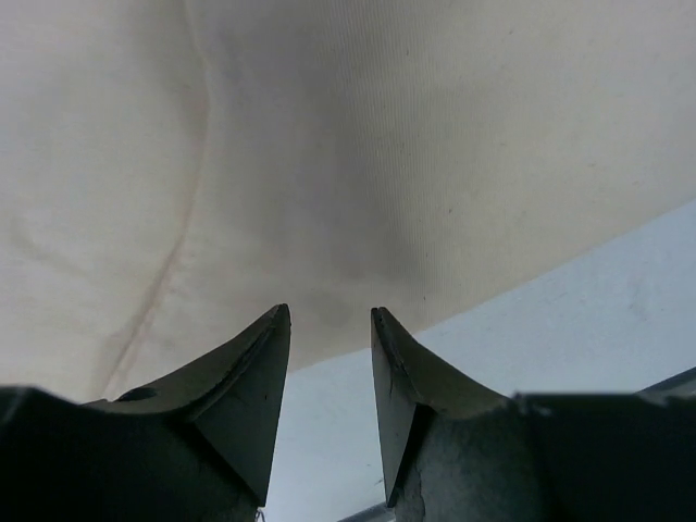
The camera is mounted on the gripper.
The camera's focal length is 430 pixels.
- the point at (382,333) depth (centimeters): 11.4
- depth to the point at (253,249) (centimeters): 18.7
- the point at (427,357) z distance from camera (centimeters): 9.7
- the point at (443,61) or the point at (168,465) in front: point at (168,465)
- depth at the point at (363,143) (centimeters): 16.3
